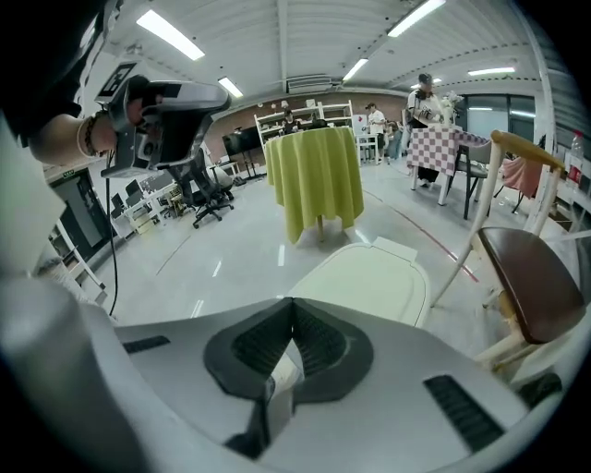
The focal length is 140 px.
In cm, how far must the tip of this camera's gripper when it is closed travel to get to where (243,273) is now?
89.8

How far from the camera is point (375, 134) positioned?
8.959 ft

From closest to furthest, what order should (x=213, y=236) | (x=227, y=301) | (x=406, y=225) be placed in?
1. (x=227, y=301)
2. (x=406, y=225)
3. (x=213, y=236)

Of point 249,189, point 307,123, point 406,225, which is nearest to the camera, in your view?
point 406,225

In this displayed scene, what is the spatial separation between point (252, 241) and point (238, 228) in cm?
40.3

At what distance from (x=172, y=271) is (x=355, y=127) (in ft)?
17.590

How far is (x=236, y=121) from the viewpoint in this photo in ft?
12.321

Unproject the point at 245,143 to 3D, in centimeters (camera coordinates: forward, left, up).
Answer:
(397.5, 166.2, 290.6)

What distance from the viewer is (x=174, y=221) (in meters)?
2.569

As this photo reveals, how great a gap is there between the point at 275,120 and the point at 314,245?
4601 mm

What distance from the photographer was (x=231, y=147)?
13.081ft

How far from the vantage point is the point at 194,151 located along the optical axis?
0.526 feet

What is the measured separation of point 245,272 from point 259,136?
4567 mm

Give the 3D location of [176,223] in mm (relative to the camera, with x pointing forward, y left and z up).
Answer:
(2363, 2461, 186)

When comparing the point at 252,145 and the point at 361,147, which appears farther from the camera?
the point at 252,145

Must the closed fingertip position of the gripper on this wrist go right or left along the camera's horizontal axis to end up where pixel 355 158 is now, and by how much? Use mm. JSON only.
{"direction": "right", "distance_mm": 366}

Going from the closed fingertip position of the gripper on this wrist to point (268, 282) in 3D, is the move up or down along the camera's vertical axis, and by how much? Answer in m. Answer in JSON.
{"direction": "down", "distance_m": 0.248}

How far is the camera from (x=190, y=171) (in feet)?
4.635

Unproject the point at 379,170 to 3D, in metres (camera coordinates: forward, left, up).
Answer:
(2.529, -1.769, 1.298)

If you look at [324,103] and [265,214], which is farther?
[324,103]

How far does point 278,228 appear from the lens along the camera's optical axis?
1305 mm

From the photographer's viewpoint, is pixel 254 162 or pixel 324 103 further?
pixel 254 162

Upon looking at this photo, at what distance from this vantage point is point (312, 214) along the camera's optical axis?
32.96 inches

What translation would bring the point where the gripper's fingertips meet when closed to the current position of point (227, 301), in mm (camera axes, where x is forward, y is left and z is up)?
(616, 395, -357)

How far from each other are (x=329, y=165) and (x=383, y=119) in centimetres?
369.9

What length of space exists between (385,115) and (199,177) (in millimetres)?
5860

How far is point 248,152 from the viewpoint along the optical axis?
4.281 metres
